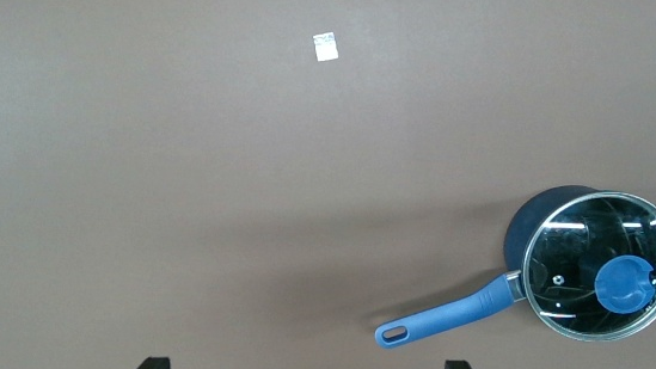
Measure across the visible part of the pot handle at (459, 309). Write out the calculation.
Physical size ~ 17.3 cm
Endpoints: (378, 344), (520, 284)
Apparent size = sqrt((520 - 378)**2 + (344 - 284)**2) = 154 px
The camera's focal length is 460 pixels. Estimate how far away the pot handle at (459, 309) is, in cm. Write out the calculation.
Depth = focal length * physical size / apparent size = 460 * 17.3 / 154 = 51.7 cm
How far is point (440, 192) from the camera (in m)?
0.576
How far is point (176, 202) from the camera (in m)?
0.587
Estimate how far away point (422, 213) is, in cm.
58.1
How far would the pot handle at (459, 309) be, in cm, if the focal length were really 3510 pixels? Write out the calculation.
Depth = focal length * physical size / apparent size = 3510 * 17.3 / 154 = 394.3 cm
